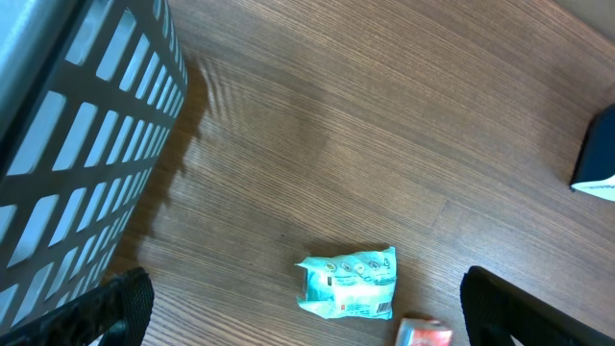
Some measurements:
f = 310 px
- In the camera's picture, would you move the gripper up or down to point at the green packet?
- Down
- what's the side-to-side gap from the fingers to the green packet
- 4.1 cm to the right
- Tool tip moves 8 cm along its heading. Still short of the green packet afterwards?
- Yes
